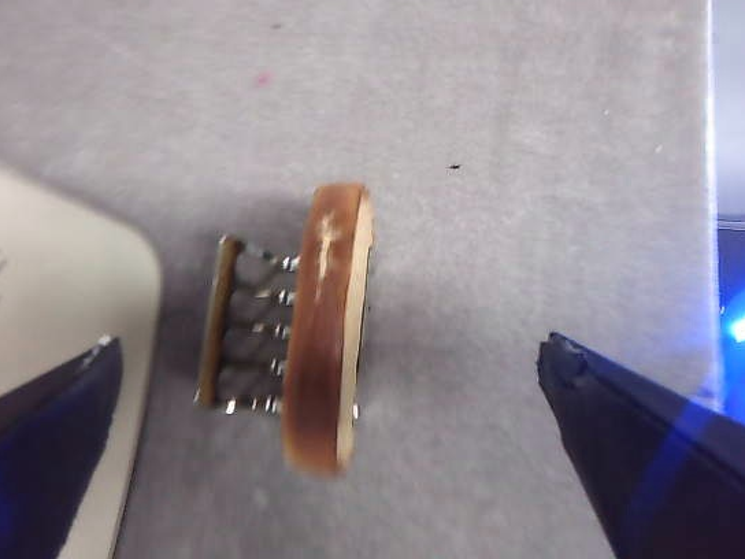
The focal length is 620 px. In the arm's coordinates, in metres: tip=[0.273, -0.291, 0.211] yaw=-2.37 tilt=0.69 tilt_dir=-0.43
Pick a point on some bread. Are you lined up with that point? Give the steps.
Bread: pixel (327, 326)
Spot straight below the gripper: (447, 385)
Error right in the image ≈ -0.021 m
Error up in the image ≈ 0.015 m
Image right, in the arm's axes = (cos(yaw), sin(yaw)) = (cos(-2.37), sin(-2.37)) = (-0.717, -0.697)
Image up, in the arm's axes = (-sin(yaw), cos(yaw)) = (0.697, -0.717)
Move = error right × image right + error up × image up = -0.021 × (-0.717, -0.697) + 0.015 × (0.697, -0.717) = (0.026, 0.004) m
Target = tip + move = (0.273, -0.291) + (0.026, 0.004) = (0.299, -0.287) m
Length of the move = √(0.026² + 0.004²) = 0.026 m
Lined up (within 0.02 m)? 0.026 ≥ 0.02, so no
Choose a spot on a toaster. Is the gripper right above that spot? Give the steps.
Toaster: pixel (10, 313)
Spot straight below the gripper: (447, 385)
Error right in the image ≈ -0.146 m
Error up in the image ≈ 0.025 m
Image right, in the arm's axes = (cos(yaw), sin(yaw)) = (cos(-2.37), sin(-2.37)) = (-0.717, -0.697)
Image up, in the arm's axes = (-sin(yaw), cos(yaw)) = (0.697, -0.717)
Move = error right × image right + error up × image up = -0.146 × (-0.717, -0.697) + 0.025 × (0.697, -0.717) = (0.122, 0.084) m
Target = tip + move = (0.273, -0.291) + (0.122, 0.084) = (0.395, -0.207) m
Length of the move = √(0.122² + 0.084²) = 0.148 m
Lined up (within 0.02 m)? 0.148 ≥ 0.02, so no
